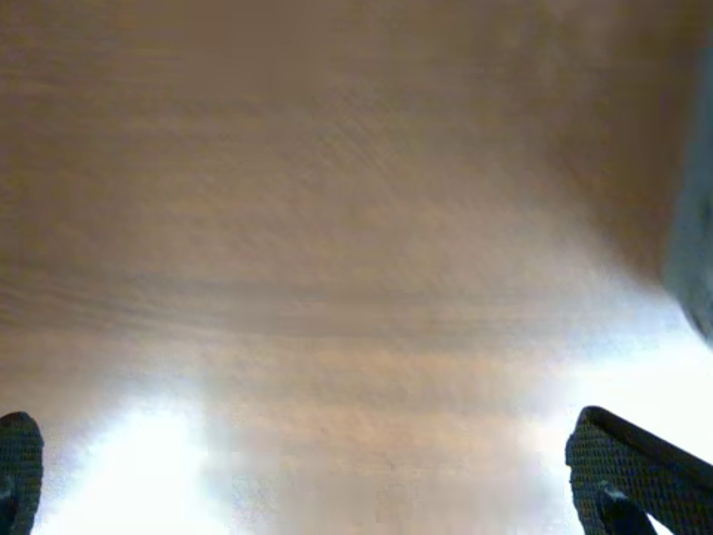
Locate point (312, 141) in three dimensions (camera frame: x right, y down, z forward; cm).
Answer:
(-2.9, -8.2, 31.5)

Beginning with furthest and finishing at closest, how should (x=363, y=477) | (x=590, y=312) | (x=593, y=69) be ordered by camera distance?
(x=363, y=477)
(x=590, y=312)
(x=593, y=69)

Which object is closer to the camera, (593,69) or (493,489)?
(593,69)

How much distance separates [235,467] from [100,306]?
16.0 cm

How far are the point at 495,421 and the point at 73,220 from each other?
1.097ft

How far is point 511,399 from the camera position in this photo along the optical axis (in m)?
0.346

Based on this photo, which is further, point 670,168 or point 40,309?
point 40,309

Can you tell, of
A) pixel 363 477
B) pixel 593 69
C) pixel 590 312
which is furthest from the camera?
pixel 363 477

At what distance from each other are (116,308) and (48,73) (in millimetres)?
168

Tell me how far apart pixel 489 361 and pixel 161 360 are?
23.8 cm

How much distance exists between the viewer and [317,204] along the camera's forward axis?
0.323m

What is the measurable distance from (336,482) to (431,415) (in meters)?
0.091

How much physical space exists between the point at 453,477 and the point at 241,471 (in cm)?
16.2

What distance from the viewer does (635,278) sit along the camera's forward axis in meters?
0.324

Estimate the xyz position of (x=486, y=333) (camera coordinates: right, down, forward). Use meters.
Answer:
(0.089, 0.045, 0.337)

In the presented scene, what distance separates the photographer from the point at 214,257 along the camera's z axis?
33.4cm

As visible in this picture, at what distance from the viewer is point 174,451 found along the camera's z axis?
0.367 metres

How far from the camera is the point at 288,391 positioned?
35.2cm

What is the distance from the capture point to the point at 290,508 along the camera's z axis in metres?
0.374

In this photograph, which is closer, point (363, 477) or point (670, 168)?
point (670, 168)

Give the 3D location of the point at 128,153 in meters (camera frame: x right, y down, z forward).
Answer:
(-0.157, -0.078, 0.321)

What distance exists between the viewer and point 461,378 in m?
0.344

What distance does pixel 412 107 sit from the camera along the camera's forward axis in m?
0.308
